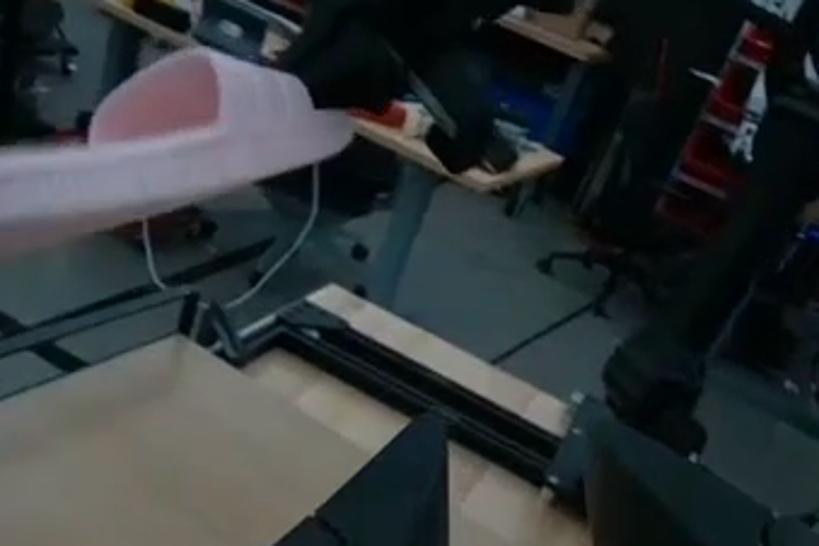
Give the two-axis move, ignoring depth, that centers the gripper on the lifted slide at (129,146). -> 147 mm left and 14 mm up
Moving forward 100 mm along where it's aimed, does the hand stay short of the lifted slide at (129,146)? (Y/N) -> Y
